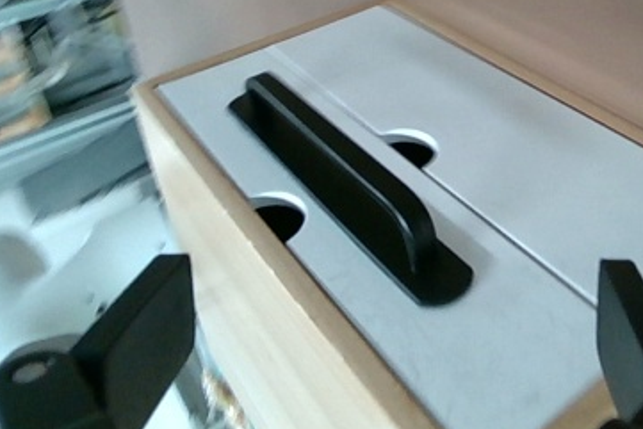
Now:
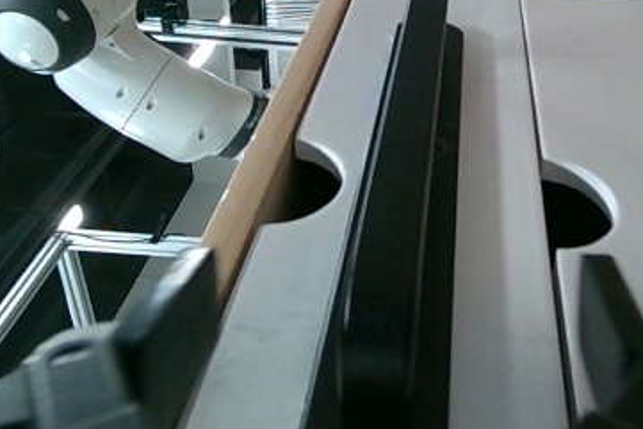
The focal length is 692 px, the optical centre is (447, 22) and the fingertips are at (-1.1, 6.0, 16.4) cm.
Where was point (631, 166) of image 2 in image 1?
[418, 115]
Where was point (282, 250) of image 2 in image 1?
[310, 243]
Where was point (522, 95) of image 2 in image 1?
[337, 109]
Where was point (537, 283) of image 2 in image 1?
[430, 178]
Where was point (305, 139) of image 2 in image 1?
[253, 195]
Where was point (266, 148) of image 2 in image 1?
[241, 211]
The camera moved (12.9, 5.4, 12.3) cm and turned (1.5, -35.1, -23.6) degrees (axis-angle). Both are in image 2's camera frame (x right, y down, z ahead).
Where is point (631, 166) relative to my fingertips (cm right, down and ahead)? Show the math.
Same point in image 1: (418, 115)
Lens distortion: small
Corrected for the turn = (418, 115) rotated by (-1.5, 35.1, 23.6) degrees = (827, 226)
Parallax in x = 827 - 631 = 196 px
Pixels from centre = 827 - 447 = 380 px
Depth = (focal length × move right - pixels from centre × move ahead) / parallax = (692 × 12.9 - 380 × 12.3) / 196 = (8926.8 - 4674) / 196 = 4252.8 / 196 = 21.7 cm
Right of the camera = (x - centre x) × depth / focal length = (631 - 447) × 21.7 / 692 = 5.8 cm
Down from the camera = (y - centre y) × depth / focal length = (166 - 22) × 21.7 / 692 = 4.5 cm
Offset = (right, down, depth) - fingertips = (5.8, 4.5, 21.7) - (-1.1, 6.0, 16.4) = (6.9, -1.5, 5.3) cm
Would closing now pinch that exact spot? no
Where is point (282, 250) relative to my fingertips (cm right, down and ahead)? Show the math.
Same point in image 1: (310, 243)
Lens distortion: small
Corrected for the turn = (310, 243) rotated by (-1.5, 35.1, 23.6) degrees = (651, 284)
Parallax in x = 651 - 282 = 369 px
Pixels from centre = 651 - 447 = 204 px
Depth = (focal length × move right - pixels from centre × move ahead) / parallax = (692 × 12.9 - 204 × 12.3) / 369 = (8926.8 - 2509.2) / 369 = 6417.6 / 369 = 17.4 cm
Right of the camera = (x - centre x) × depth / focal length = (282 - 447) × 17.4 / 692 = -4.1 cm
Down from the camera = (y - centre y) × depth / focal length = (250 - 22) × 17.4 / 692 = 5.7 cm
Offset = (right, down, depth) - fingertips = (-4.1, 5.7, 17.4) - (-1.1, 6.0, 16.4) = (-3.0, -0.3, 1.0) cm
Would closing now pinch that exact spot? maybe
